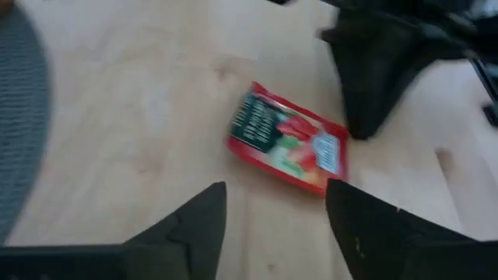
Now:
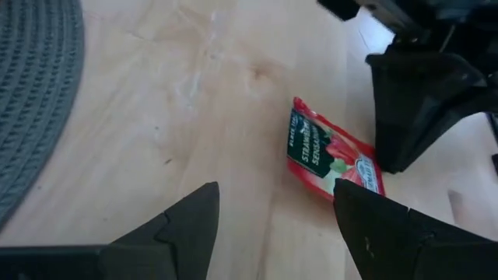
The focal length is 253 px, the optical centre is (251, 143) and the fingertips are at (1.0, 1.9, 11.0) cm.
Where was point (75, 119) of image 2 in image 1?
[51, 151]
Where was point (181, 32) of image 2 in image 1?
[143, 49]
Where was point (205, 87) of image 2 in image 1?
[171, 97]
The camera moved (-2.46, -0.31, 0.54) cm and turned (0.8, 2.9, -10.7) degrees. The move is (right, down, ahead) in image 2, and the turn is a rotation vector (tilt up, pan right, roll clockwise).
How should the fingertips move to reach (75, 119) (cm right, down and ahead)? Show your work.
Match in image 1: (51, 151)
Lens distortion: small
With the camera's turn undone = (51, 151) rotated by (-0.8, -2.9, 10.7) degrees = (31, 115)
Shift in x = 31 − 75 = -44 px
Pixels from centre = 31 − 251 = -220 px
Depth = (focal length × move right − pixels from centre × move ahead) ÷ shift = (253 × (-2.46) − (-220) × 0.54) ÷ (-44) = (-622.38 − (-118.8)) ÷ (-44) = -503.58 ÷ (-44) = 11.4 cm
Right of the camera = (x − centre x) × depth ÷ focal length = (75 − 251) × 11.4 ÷ 253 = -7.9 cm
Down from the camera = (y − centre y) × depth ÷ focal length = (119 − 143) × 11.4 ÷ 253 = -1.1 cm
From the fingertips = (right, down, depth) − fingertips = (-7.9, -1.1, 11.4) − (1.0, 1.9, 11.0) = (-8.9, -3.0, 0.4) cm
Is that point where the fingertips would close? no
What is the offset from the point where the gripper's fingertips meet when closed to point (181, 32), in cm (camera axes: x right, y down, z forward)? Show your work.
Match in image 1: (143, 49)
Lens distortion: small
With the camera's turn undone = (143, 49) rotated by (-0.8, -2.9, 10.7) degrees = (148, 31)
Shift in x = 148 − 181 = -33 px
Pixels from centre = 148 − 251 = -103 px
Depth = (focal length × move right − pixels from centre × move ahead) ÷ shift = (253 × (-2.46) − (-103) × 0.54) ÷ (-33) = (-622.38 − (-55.62)) ÷ (-33) = -566.76 ÷ (-33) = 17.2 cm
Right of the camera = (x − centre x) × depth ÷ focal length = (181 − 251) × 17.2 ÷ 253 = -4.8 cm
Down from the camera = (y − centre y) × depth ÷ focal length = (32 − 143) × 17.2 ÷ 253 = -7.5 cm
From the fingertips = (right, down, depth) − fingertips = (-4.8, -7.5, 17.2) − (1.0, 1.9, 11.0) = (-5.8, -9.4, 6.2) cm
Is that point where the fingertips would close? no
